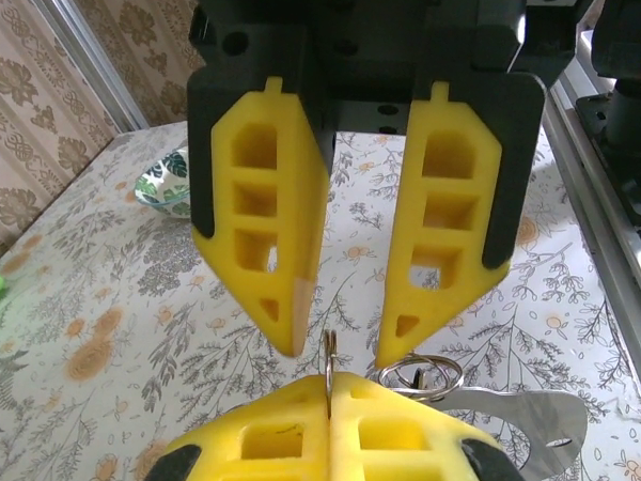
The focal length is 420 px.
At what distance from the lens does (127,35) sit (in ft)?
2.374

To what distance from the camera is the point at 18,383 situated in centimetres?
39.0

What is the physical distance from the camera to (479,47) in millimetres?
83

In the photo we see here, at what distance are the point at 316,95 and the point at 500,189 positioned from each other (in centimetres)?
5.3

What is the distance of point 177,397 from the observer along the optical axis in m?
0.329

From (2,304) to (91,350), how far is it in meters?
0.190

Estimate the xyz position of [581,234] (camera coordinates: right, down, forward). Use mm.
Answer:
(212, -5, 334)

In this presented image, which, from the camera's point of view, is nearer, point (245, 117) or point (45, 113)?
point (245, 117)

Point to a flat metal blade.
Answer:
[533,419]

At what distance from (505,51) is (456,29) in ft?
0.035

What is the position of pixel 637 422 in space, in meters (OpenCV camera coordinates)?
(0.179, 0.103, 0.231)

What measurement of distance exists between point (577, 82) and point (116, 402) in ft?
1.943

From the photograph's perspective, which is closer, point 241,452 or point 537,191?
point 241,452

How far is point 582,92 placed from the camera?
1.550ft

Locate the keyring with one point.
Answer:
(328,355)

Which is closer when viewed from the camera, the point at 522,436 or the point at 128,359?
the point at 522,436

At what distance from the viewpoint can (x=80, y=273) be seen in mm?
495

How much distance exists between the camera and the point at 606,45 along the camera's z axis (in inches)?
12.39

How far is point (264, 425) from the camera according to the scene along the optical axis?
0.071m
